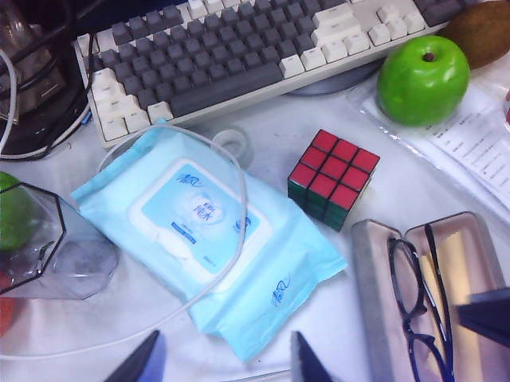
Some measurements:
I'd like to know the width of the light-blue tissue pack at 199,238.
Options: 118 millimeters | 257 millimeters
Answer: 118 millimeters
Estimate how far from the lens the green apple at 422,80 is.
Options: 312 millimeters | 586 millimeters
Answer: 312 millimeters
Length of the light-blue tissue pack at 199,238 (longest side)?
Options: 335 millimeters | 214 millimeters
Answer: 214 millimeters
Please tell me the depth of the light-blue tissue pack at 199,238 as seen from the camera.
Options: 187 millimeters | 302 millimeters
Answer: 302 millimeters
